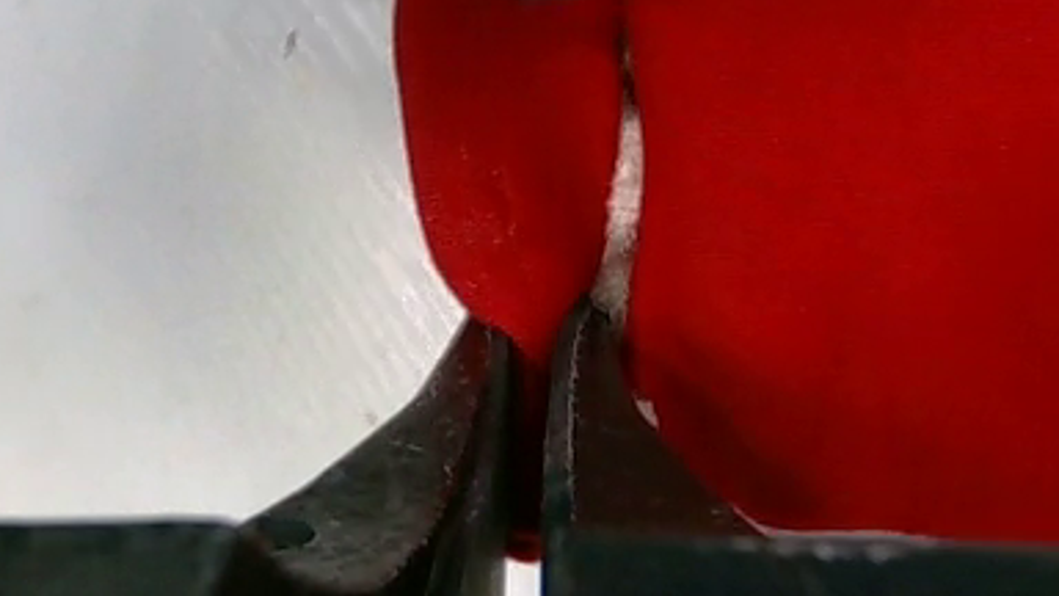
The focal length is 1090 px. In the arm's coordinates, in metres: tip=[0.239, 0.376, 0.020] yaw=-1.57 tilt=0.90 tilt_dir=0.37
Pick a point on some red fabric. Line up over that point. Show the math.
Red fabric: pixel (1038, 238)
Where the gripper would land: (553, 328)
Gap right in the picture ≈ 0.063 m
Gap up in the picture ≈ 0.015 m
Picture right, in the arm's axes = (cos(yaw), sin(yaw)) = (cos(-1.57), sin(-1.57)) = (0.001, -1.000)
Picture up, in the arm's axes = (-sin(yaw), cos(yaw)) = (1.000, 0.001)
Move = gap right · picture right + gap up · picture up = 0.063 · (0.001, -1.000) + 0.015 · (1.000, 0.001) = (0.015, -0.063) m
Target = tip + move = (0.239, 0.376) + (0.015, -0.063) = (0.254, 0.313) m
Length of the move = √(0.015² + (-0.063)²) = 0.065 m
Lined up already (within 0.02 m)? 0.065 ≥ 0.02, so no
